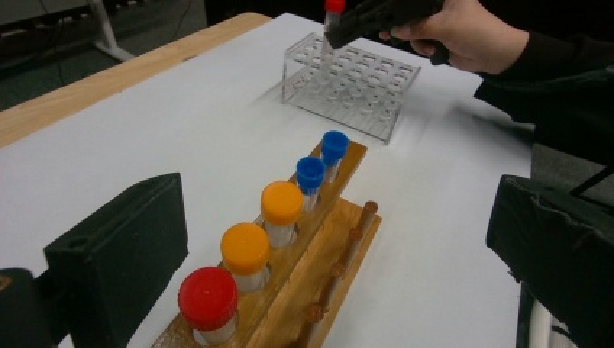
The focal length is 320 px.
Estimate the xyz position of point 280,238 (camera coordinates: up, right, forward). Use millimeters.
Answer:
(-34, -14, 168)

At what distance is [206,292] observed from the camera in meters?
0.115

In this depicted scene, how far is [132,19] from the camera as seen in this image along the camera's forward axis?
2.004 m

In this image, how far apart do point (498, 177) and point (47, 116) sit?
1.835ft

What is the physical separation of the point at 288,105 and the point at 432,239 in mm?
250

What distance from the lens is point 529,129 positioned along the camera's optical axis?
1.465ft

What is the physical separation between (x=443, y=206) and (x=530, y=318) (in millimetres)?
119

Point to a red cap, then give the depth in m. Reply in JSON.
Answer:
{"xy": [209, 296], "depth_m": 0.114}

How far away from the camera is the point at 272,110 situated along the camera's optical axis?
1.367 feet

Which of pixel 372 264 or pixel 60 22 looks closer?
pixel 372 264

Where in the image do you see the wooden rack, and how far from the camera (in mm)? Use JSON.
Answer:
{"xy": [341, 218], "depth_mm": 287}

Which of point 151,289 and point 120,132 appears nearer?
point 151,289

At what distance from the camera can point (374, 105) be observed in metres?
0.377

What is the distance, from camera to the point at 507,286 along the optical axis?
27.2 centimetres

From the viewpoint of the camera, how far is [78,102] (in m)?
0.420

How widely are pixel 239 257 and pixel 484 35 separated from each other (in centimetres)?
35.3

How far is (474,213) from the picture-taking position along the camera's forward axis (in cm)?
32.7

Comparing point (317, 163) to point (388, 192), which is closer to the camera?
point (317, 163)

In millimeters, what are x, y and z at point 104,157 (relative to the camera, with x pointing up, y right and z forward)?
(18, -213, 329)
